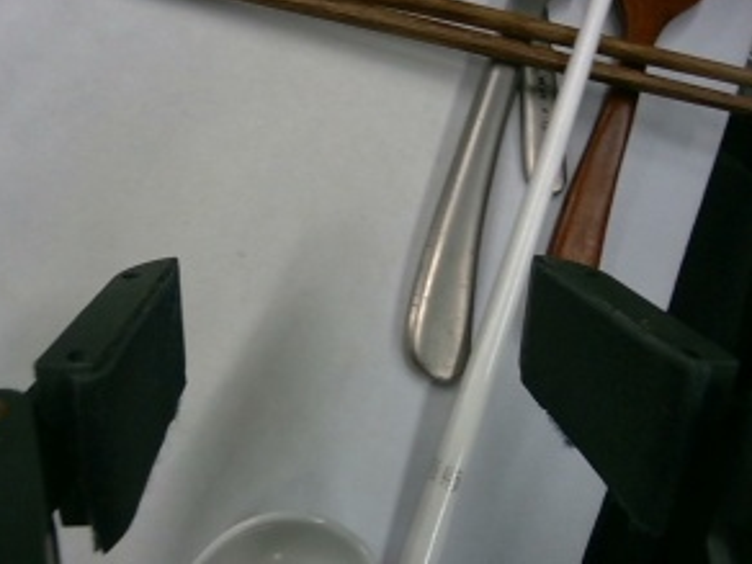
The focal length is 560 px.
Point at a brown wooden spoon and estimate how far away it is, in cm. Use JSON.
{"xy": [609, 140], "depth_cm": 16.9}
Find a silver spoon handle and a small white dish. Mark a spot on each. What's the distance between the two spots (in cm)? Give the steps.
Silver spoon handle: pixel (459, 243), depth ≈ 15.8 cm
Small white dish: pixel (284, 539), depth ≈ 12.3 cm
Difference across the image ≈ 8.2 cm
Depth difference = 15.8 - 12.3 = 3.5 cm
Straight-line distance = √(difference across the image² + depth difference²) = √(8.2² + 3.5²) = 8.9 cm
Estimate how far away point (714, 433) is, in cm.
6.6
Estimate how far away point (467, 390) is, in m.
0.149
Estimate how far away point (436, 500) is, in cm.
14.2
